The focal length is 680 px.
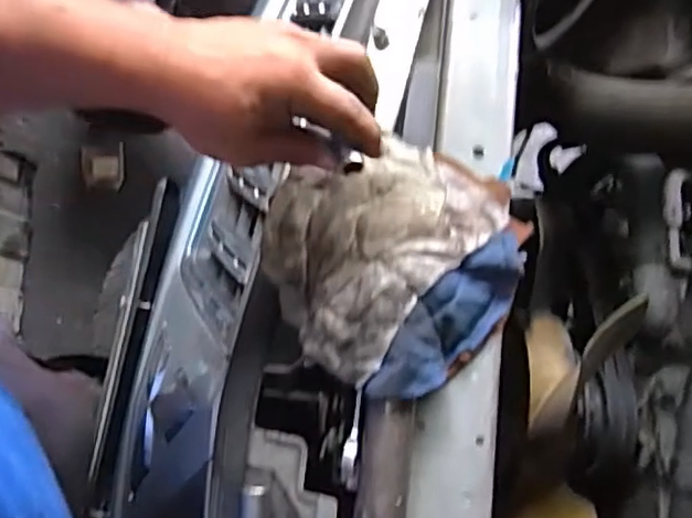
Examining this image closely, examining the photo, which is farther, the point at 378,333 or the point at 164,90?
the point at 378,333

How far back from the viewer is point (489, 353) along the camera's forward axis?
0.449 metres

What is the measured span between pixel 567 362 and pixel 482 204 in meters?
0.232

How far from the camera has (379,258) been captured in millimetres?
444

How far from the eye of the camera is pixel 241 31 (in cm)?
39.1

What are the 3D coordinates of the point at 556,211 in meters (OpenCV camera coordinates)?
(0.235, -0.054, 0.756)

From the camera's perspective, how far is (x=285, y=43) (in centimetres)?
38.2

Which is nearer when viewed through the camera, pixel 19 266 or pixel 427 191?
pixel 427 191

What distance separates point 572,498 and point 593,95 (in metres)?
0.374

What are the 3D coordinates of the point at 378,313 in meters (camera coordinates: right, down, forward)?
(0.020, 0.035, 0.428)

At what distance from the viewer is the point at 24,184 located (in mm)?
1633

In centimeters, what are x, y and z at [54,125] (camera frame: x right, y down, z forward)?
(-71.7, -33.0, 165.6)

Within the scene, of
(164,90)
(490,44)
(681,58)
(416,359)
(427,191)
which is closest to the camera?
(164,90)

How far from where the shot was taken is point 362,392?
0.426m

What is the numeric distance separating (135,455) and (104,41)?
1.218 feet

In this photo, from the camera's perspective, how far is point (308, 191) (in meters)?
0.465

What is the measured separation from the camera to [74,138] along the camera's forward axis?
1.659 meters

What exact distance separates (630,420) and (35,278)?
4.595 ft

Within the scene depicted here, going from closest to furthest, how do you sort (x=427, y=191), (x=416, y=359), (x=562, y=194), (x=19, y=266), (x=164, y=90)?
(x=164, y=90) < (x=416, y=359) < (x=427, y=191) < (x=562, y=194) < (x=19, y=266)

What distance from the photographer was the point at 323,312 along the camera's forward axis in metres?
0.438

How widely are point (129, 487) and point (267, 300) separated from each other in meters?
0.237

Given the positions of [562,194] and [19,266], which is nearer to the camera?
[562,194]

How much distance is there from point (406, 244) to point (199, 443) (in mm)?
208
